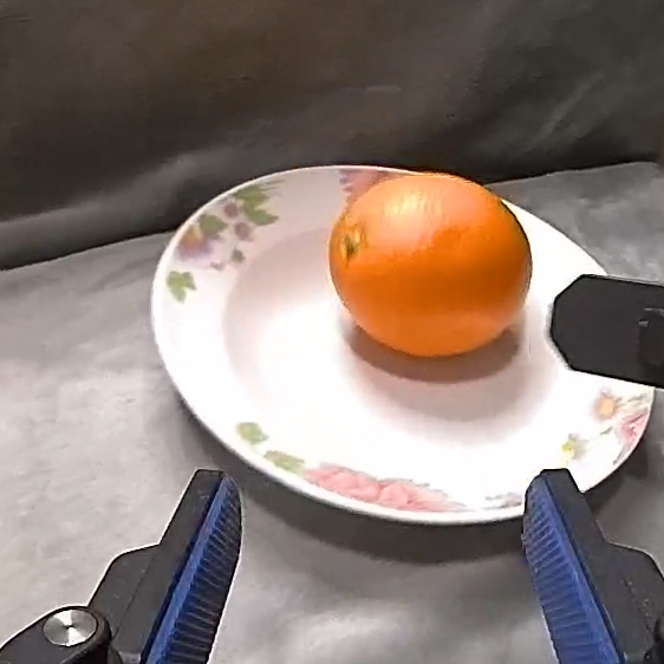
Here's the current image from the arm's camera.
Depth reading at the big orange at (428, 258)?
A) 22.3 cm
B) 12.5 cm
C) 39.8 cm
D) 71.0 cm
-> A)
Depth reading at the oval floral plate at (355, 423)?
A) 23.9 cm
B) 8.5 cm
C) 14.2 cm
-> A)
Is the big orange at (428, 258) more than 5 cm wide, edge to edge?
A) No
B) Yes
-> B)
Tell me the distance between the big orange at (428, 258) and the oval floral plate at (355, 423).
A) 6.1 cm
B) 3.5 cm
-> A)
